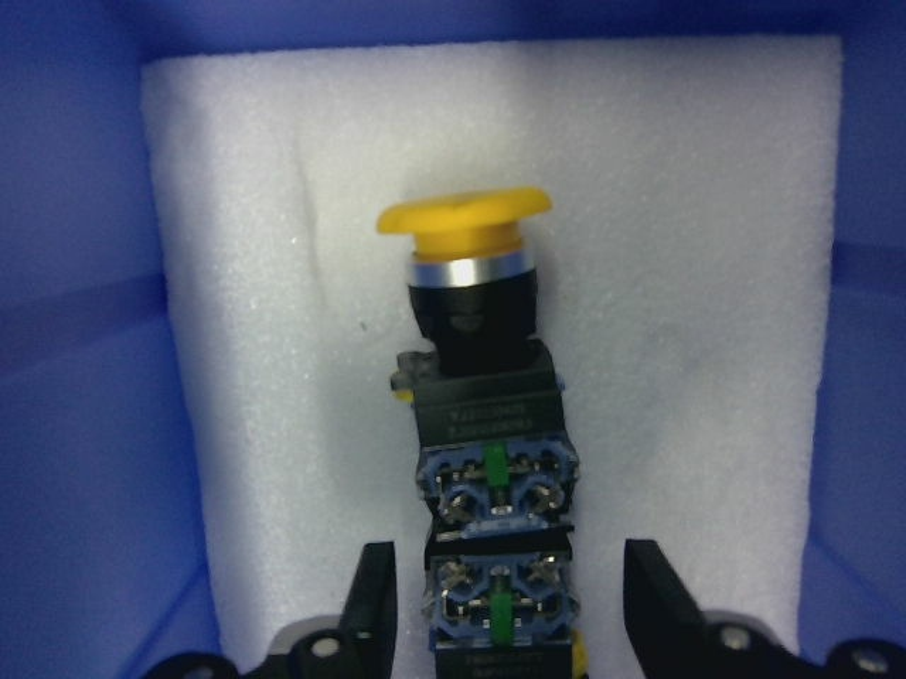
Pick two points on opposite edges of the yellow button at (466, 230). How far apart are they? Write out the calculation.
True size: about 1.4 cm
Opposite edges: (462, 194), (469, 256)
Size in pixels = sqrt((469 - 462)^2 + (256 - 194)^2) = 62 px
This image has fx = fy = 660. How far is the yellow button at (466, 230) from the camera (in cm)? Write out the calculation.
Distance from the camera = focal length * true size / size in pixels = 660 * 1.4 / 62 = 14.9 cm
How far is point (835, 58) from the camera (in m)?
0.159
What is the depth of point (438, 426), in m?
0.145
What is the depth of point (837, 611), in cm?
16.9
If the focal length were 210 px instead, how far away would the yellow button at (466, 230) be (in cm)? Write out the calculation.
Distance from the camera = focal length * true size / size in pixels = 210 * 1.4 / 62 = 4.7 cm
